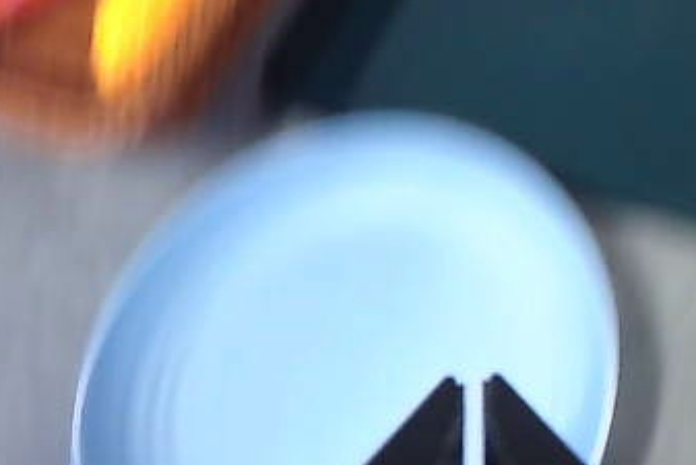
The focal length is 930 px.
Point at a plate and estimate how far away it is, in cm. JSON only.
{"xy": [372, 255], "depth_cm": 37.1}
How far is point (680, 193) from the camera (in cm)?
34.5
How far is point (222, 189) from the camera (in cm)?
37.8
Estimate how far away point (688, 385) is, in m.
0.313
